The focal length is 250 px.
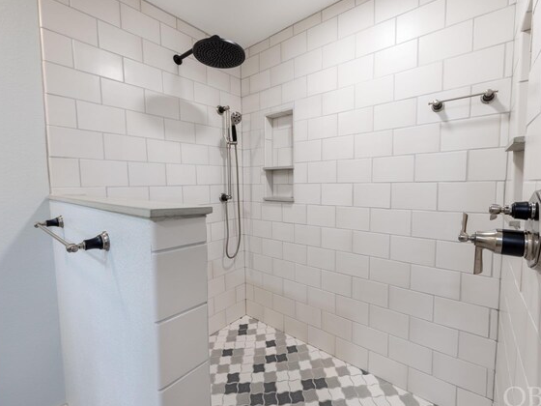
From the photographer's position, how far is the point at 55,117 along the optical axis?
120 centimetres

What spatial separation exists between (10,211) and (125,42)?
1.01 metres

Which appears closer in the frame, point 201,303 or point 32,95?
point 201,303

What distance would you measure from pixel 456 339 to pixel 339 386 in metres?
0.65

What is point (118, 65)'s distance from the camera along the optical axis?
138 centimetres

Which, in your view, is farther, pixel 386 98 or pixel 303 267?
pixel 303 267

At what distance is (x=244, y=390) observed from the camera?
4.44 ft

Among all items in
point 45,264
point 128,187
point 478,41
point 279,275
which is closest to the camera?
point 478,41

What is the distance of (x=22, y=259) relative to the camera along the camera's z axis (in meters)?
1.17

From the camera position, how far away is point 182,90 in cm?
166

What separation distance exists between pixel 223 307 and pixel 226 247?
0.47m

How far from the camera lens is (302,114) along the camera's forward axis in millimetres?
1628

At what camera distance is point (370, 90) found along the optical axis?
1.33 m

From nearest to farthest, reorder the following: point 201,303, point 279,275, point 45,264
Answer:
point 201,303 → point 45,264 → point 279,275

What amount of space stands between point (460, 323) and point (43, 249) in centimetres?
198

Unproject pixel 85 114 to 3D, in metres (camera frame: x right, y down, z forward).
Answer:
(-0.92, -0.44, 1.28)

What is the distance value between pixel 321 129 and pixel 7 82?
1.50 meters

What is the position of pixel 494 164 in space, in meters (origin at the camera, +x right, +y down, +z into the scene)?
(0.95, -0.16, 1.01)

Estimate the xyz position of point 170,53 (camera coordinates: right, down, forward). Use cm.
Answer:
(-63, -94, 160)

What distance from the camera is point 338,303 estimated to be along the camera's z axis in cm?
153

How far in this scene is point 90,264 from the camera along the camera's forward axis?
0.81 m

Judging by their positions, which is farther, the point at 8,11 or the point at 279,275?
the point at 279,275

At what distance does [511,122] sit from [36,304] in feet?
7.26
